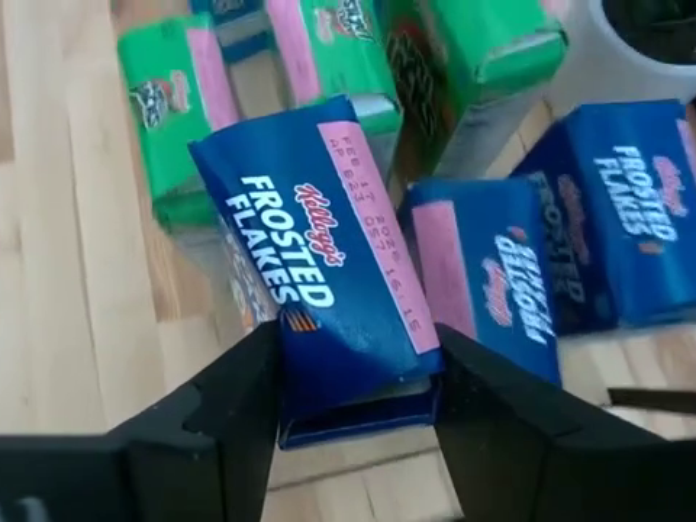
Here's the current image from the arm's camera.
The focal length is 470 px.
Which of these is closer to the viewer: the point at <139, 334> or the point at <192, 461>?
Answer: point at <192, 461>
Of the two, the point at <184, 189> and the point at <445, 445>, which one is farther back?
Answer: point at <184, 189>
From this vantage point, how far off is the point at <123, 370>, in cm? Number only.
Answer: 29.1
The point at <92, 337> is how far from the camera, in cm? Number only.
Answer: 29.6
What's the depth to the point at <183, 268>, in cm? Number only.
Answer: 30.9
Tell me how far it is between the point at <445, 445> and the point at <92, 337>. (in cm) Number only.
Answer: 27.6
